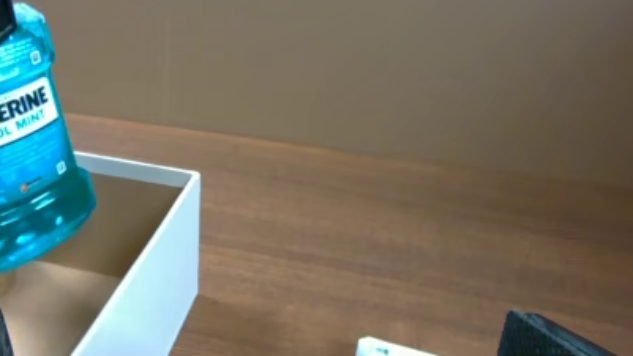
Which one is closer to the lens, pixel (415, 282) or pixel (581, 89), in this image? Pixel (415, 282).
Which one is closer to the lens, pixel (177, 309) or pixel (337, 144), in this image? Pixel (177, 309).
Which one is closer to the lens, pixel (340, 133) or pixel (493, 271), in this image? Pixel (493, 271).
